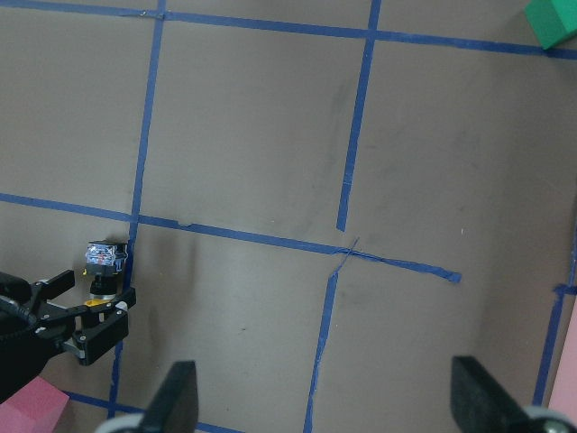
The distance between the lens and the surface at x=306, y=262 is 47.3 centimetres.
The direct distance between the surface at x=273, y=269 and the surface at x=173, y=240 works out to 12.4 centimetres.
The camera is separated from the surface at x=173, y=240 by 49.5 centimetres.
